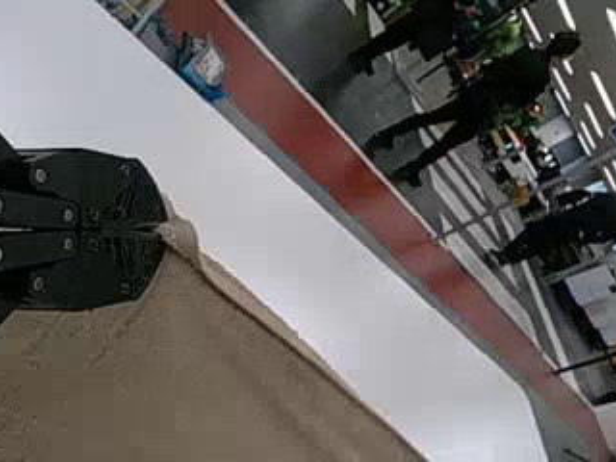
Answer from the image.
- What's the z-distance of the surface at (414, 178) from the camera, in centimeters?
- About 406.8 centimeters.
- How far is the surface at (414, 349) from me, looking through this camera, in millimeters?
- The surface at (414, 349) sits about 597 millimeters away.
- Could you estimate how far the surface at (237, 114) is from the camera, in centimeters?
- 218.3 centimeters from the camera.
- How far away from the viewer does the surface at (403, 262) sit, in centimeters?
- The surface at (403, 262) sits about 293.1 centimeters away.
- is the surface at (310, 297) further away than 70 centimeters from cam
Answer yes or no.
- No.
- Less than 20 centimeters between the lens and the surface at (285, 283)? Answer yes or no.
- No.
